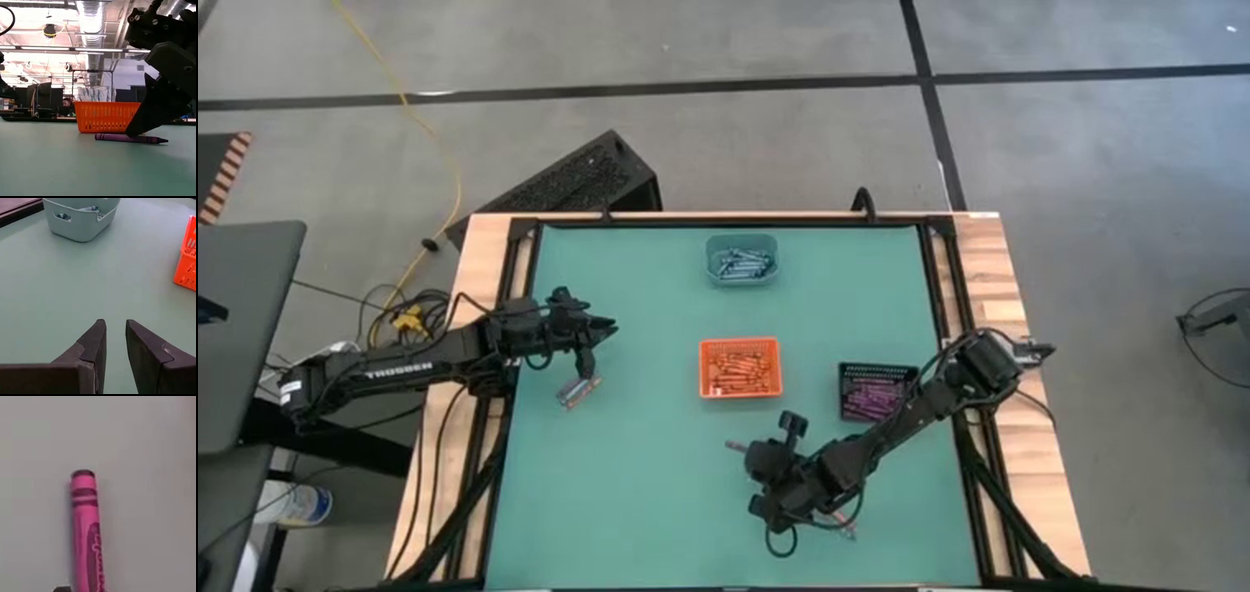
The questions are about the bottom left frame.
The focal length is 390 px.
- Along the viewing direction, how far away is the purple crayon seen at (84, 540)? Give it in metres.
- Close to 0.122 m.
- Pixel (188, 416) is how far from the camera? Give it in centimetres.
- Approximately 16.8 cm.
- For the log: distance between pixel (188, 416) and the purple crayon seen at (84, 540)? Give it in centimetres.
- Estimated: 7.6 cm.
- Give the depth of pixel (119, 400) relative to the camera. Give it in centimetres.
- Around 16.3 cm.
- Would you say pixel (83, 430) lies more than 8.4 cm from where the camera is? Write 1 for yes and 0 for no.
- 1
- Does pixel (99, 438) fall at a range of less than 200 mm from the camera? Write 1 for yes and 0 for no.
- 1
